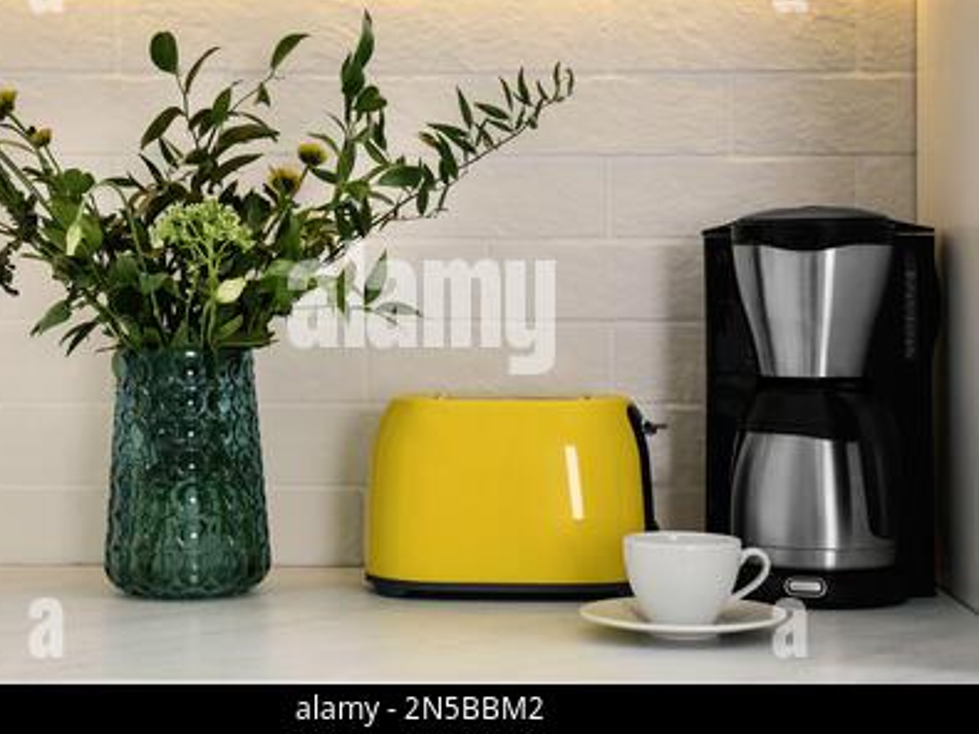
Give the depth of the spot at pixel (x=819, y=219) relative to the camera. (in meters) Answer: approximately 2.42 meters
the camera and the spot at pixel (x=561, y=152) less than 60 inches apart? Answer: no
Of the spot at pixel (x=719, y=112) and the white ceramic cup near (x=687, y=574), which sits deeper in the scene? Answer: the spot at pixel (x=719, y=112)
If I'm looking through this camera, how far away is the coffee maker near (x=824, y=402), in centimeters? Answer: approximately 241 centimeters
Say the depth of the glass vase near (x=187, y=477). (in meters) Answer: approximately 2.44 meters
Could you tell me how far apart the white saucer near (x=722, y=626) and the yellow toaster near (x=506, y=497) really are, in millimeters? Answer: approximately 300 millimeters
